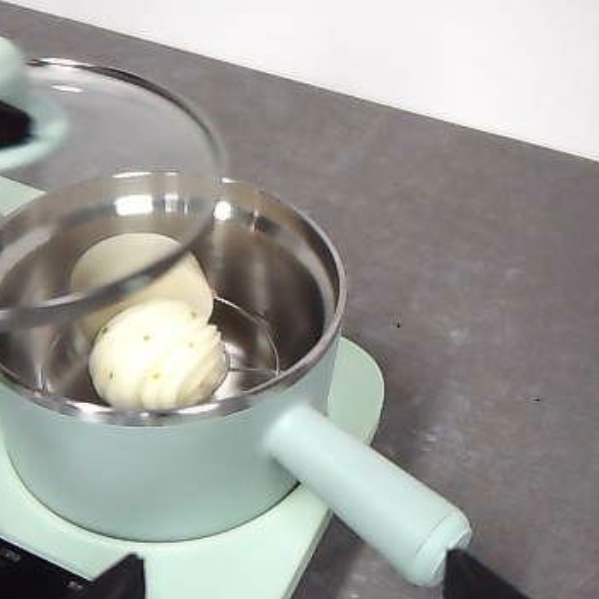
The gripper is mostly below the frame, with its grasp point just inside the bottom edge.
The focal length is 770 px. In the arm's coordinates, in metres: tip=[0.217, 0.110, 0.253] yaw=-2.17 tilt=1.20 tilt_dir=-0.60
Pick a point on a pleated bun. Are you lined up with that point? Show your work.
Pleated bun: at (157, 364)
Going straight down, the gripper lands: below the picture
Gap right in the picture: about -0.055 m
Gap up in the picture: about 0.168 m
Picture right, in the arm's axes = (cos(yaw), sin(yaw)) = (cos(-2.17), sin(-2.17)) = (-0.564, -0.826)
Picture up, in the arm's axes = (-sin(yaw), cos(yaw)) = (0.826, -0.564)
Move = gap right * picture right + gap up * picture up = -0.055 * (-0.564, -0.826) + 0.168 * (0.826, -0.564) = (0.170, -0.049) m
Goal = tip + move = (0.217, 0.110) + (0.170, -0.049) = (0.387, 0.061) m
Distance to move = sqrt(0.170^2 + (-0.049)^2) = 0.177 m
Lined up (within 0.02 m)? 0.177 >= 0.02, so no
